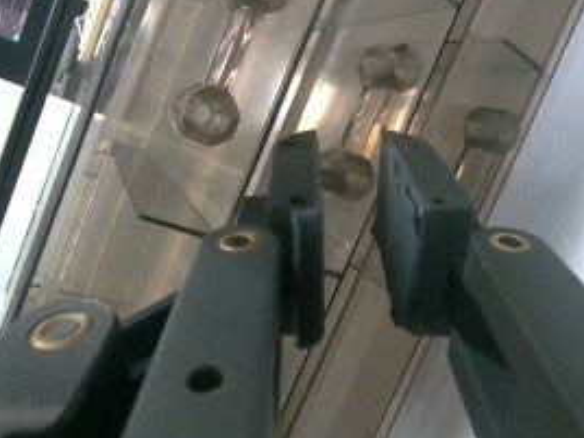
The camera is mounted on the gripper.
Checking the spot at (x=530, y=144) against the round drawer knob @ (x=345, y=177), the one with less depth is the round drawer knob @ (x=345, y=177).
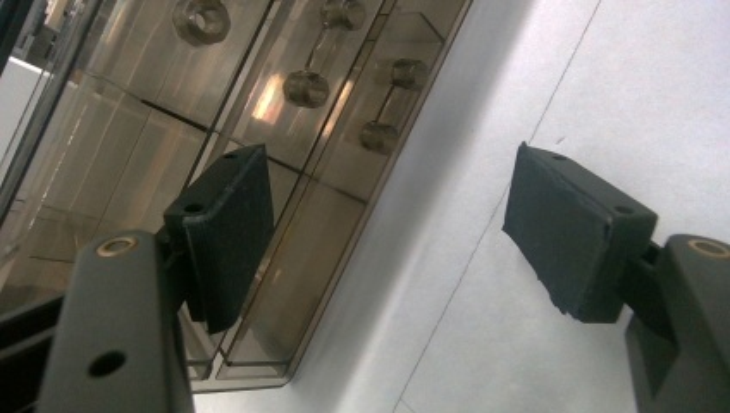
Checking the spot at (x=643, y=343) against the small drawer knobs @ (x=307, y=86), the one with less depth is the spot at (x=643, y=343).
